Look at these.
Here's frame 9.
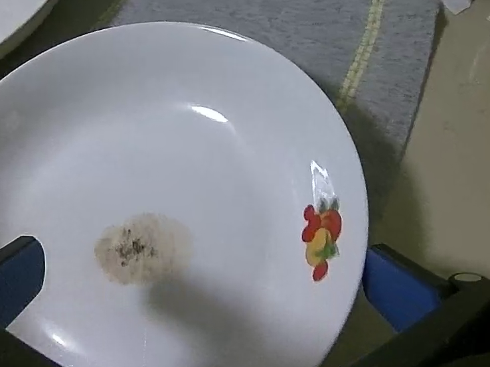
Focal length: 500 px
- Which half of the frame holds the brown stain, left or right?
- left
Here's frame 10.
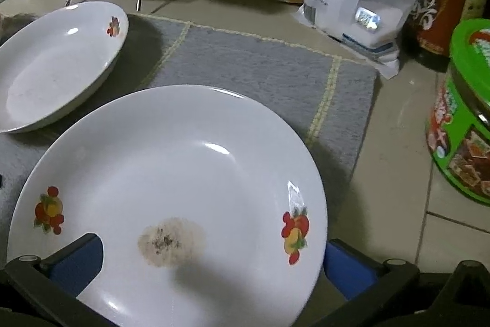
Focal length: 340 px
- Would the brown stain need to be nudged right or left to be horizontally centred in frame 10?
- right
